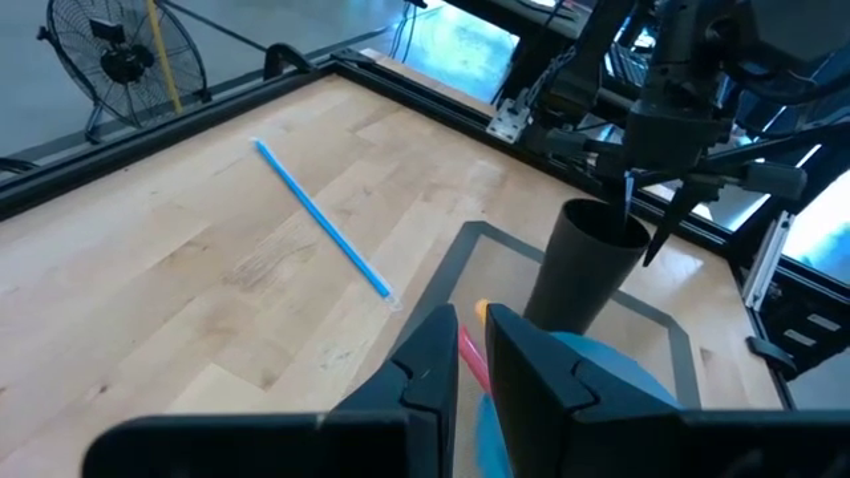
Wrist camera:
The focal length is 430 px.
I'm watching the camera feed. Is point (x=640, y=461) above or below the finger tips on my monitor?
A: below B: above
A
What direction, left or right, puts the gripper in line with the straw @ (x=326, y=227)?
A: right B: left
B
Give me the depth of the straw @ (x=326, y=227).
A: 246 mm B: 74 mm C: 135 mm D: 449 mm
D
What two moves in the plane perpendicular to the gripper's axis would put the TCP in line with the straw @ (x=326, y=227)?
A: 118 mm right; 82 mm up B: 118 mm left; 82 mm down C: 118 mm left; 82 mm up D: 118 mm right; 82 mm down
B
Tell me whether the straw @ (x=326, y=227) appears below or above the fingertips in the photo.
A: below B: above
B
